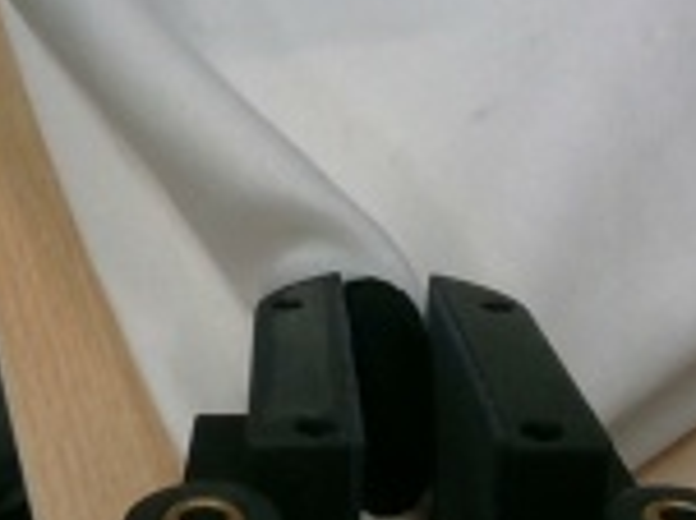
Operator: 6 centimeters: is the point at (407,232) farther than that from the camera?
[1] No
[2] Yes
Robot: 2
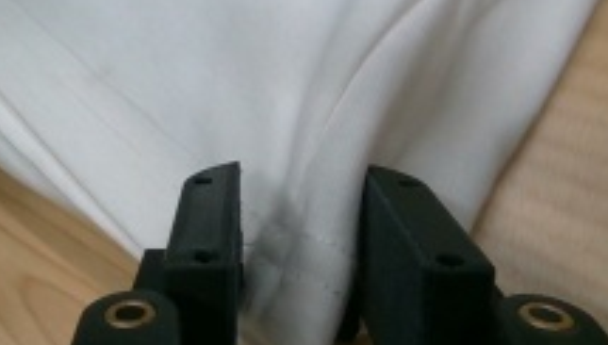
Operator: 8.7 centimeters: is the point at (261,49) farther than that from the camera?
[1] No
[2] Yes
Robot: 2
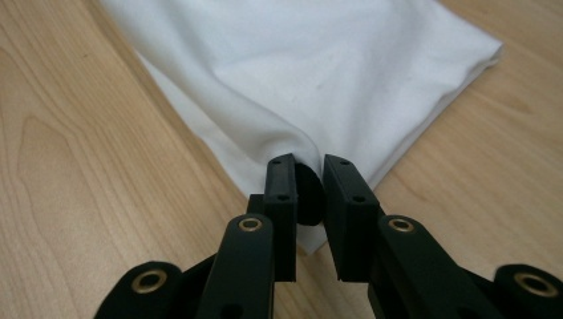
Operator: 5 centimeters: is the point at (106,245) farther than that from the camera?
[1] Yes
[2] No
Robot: 1
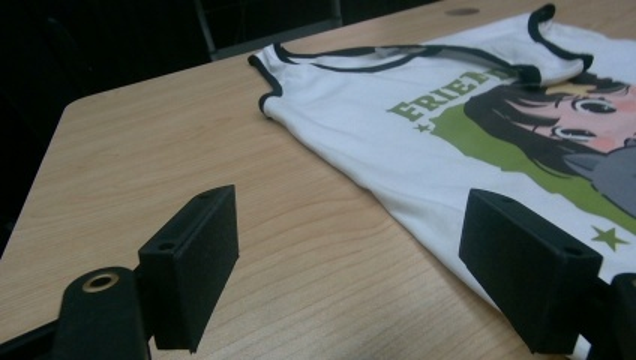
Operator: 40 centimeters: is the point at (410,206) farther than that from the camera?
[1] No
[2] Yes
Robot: 1
